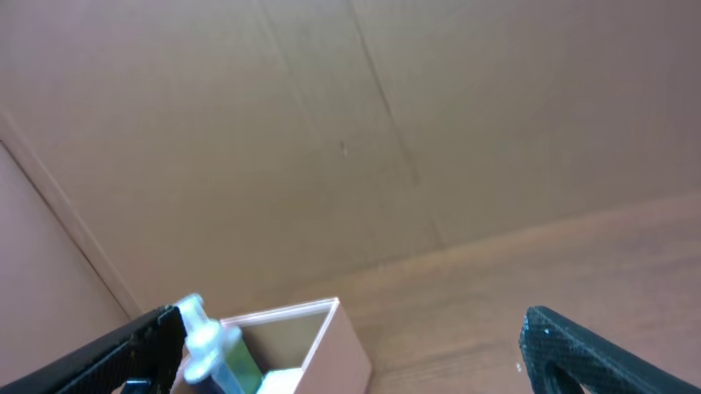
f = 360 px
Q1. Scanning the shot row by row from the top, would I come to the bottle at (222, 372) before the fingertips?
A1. No.

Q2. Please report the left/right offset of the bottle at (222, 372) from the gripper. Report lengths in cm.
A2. It's 14.2 cm to the left.

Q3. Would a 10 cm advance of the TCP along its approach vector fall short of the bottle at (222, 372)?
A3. Yes.

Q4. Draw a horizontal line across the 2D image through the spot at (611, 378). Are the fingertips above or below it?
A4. In the 2D image, the fingertips are above the spot at (611, 378).

